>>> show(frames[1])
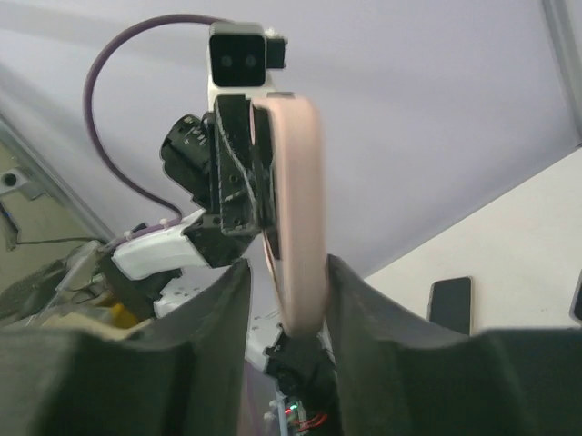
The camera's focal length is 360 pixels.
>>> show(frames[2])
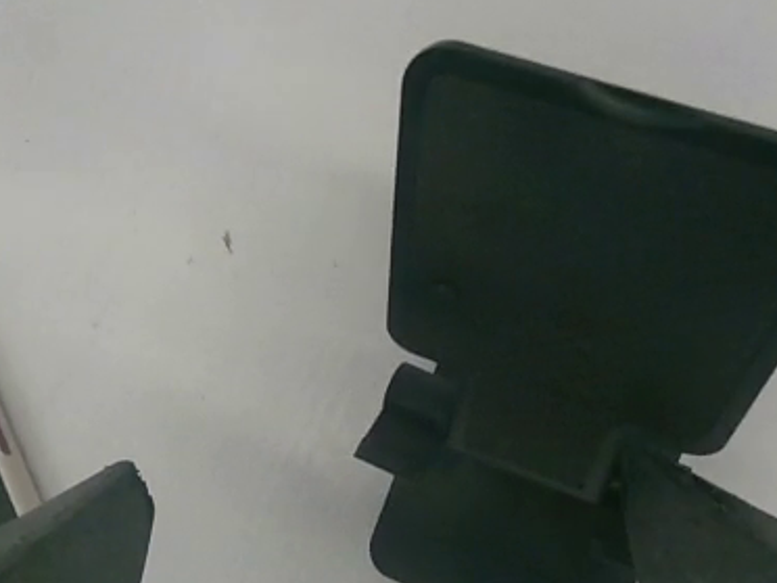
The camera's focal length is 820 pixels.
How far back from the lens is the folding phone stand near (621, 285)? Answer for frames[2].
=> 5.3 inches.
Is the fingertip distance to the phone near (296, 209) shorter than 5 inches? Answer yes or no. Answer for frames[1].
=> Yes.
